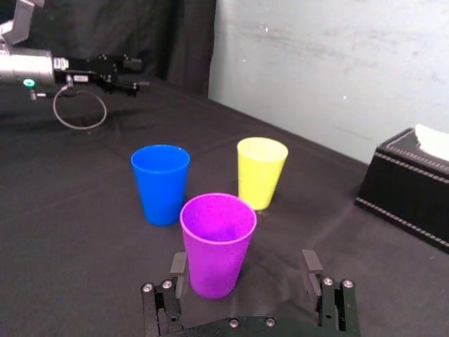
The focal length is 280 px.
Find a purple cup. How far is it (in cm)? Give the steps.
Position in the image: (219, 222)
Endpoints: (214, 193), (230, 292)
Size in the image = √((230 - 214)² + (292 - 193)²) = 100 px
Actual size ≈ 9.4 cm
Distance from the camera = focal length · actual size / size in the image = 280 · 9.4 / 100 = 26.3 cm
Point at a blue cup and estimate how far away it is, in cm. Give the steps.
Position in the image: (159, 165)
Endpoints: (160, 144), (160, 225)
Size in the image = 225 - 144 = 81 px
Actual size ≈ 9.6 cm
Distance from the camera = focal length · actual size / size in the image = 280 · 9.6 / 81 = 33.2 cm
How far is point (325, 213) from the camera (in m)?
0.380
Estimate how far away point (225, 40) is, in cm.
102.9
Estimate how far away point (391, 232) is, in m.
0.356
